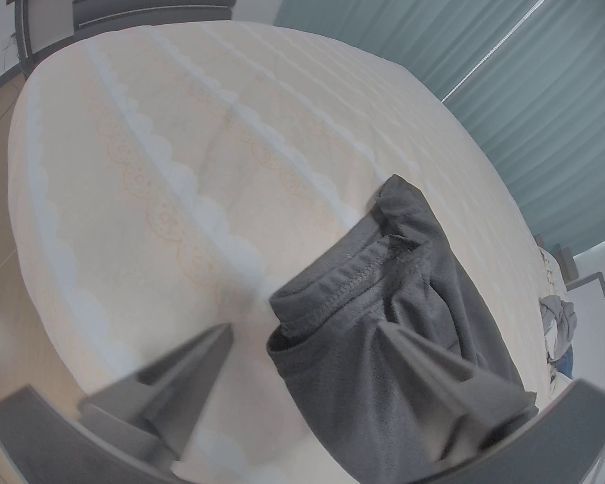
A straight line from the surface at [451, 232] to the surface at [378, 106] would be 22.7 centimetres long.
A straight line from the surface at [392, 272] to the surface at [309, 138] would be 12.7 centimetres long.
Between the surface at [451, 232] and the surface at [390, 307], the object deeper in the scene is the surface at [451, 232].
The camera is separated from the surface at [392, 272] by 13.7 centimetres.
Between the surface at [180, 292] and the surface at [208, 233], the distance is 3.2 centimetres.
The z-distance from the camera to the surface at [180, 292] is 8.0 centimetres.
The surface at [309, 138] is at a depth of 15.6 centimetres.
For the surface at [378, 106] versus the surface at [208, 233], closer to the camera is the surface at [208, 233].
